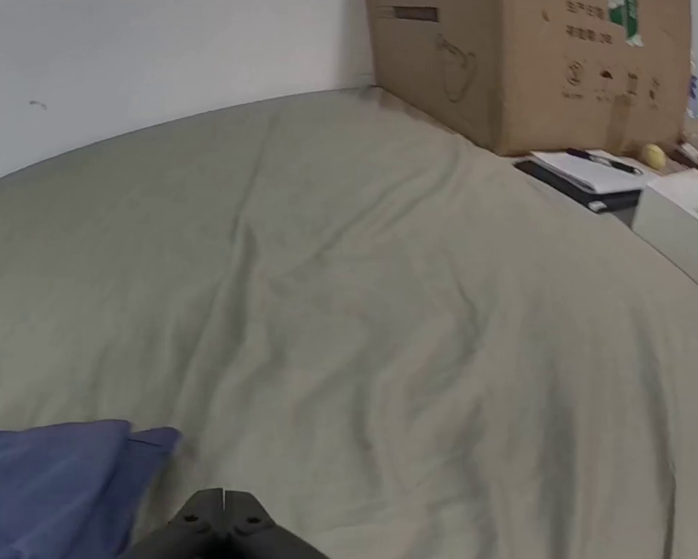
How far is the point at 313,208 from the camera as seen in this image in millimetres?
483

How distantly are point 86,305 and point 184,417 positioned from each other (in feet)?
0.64

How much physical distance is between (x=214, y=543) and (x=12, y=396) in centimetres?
31.7

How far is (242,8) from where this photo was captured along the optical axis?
2.934ft

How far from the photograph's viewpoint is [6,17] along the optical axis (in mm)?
659

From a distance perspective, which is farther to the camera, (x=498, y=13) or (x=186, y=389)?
(x=498, y=13)

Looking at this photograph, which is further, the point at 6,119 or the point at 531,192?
the point at 6,119

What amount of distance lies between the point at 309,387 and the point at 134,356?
148mm

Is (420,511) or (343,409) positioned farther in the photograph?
(343,409)

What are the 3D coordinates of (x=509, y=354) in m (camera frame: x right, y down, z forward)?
(0.125, 0.052, 0.298)

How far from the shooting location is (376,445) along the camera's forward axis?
0.781 feet

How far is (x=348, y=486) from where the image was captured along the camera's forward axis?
216mm

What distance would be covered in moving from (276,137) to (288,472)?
0.64m

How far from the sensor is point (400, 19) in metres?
0.82

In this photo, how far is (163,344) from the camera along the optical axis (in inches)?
11.98

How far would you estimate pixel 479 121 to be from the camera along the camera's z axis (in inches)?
26.12

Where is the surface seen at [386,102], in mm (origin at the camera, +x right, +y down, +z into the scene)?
(107, -407, 912)

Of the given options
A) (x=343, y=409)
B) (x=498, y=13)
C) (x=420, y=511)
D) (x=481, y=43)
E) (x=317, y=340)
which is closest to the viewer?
(x=420, y=511)

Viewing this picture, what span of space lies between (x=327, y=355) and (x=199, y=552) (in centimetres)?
23.3

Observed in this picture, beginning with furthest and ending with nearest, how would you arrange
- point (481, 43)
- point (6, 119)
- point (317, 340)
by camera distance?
point (6, 119) > point (481, 43) > point (317, 340)

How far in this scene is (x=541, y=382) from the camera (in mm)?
277

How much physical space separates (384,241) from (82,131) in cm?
97.8

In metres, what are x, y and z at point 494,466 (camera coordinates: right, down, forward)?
(0.095, 0.107, 0.226)
